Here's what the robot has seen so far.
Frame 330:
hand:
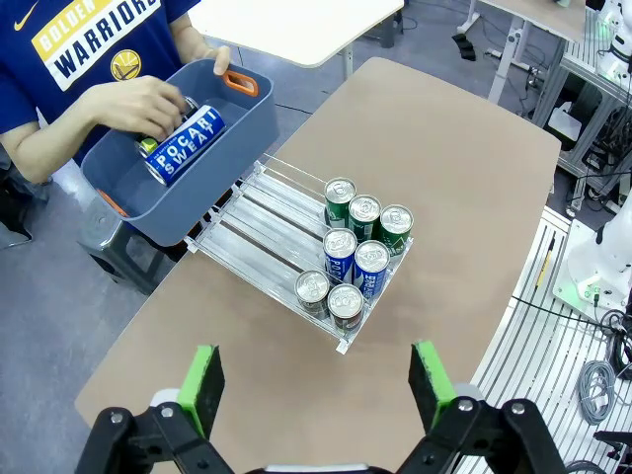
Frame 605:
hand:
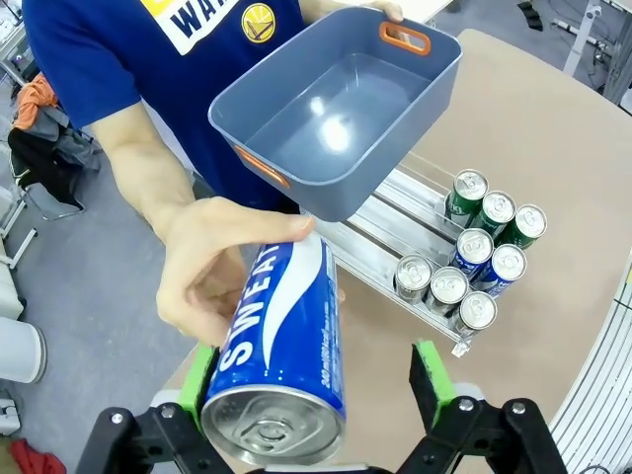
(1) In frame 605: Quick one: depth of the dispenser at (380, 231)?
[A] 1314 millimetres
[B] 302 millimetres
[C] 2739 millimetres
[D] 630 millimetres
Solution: [D] 630 millimetres
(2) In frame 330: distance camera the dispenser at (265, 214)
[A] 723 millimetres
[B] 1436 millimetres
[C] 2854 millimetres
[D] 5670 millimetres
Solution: [A] 723 millimetres
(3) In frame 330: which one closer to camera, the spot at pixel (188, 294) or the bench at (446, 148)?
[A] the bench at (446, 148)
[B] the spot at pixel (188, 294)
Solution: [B] the spot at pixel (188, 294)
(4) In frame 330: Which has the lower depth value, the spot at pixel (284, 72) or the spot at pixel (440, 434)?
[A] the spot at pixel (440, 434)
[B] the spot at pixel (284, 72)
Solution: [A] the spot at pixel (440, 434)
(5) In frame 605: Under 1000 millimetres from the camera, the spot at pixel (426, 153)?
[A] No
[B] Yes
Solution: [B] Yes
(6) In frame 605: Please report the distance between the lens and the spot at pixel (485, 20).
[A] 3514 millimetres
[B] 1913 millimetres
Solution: [B] 1913 millimetres
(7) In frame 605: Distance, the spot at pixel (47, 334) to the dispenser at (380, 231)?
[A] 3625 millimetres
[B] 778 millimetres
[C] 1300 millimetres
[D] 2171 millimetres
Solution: [D] 2171 millimetres
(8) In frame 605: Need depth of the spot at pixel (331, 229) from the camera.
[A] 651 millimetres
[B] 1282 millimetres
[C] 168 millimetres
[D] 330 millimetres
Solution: [A] 651 millimetres
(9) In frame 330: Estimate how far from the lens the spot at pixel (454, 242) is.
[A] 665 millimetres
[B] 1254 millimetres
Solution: [A] 665 millimetres
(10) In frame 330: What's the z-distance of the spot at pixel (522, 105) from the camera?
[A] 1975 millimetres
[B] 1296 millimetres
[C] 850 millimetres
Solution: [A] 1975 millimetres
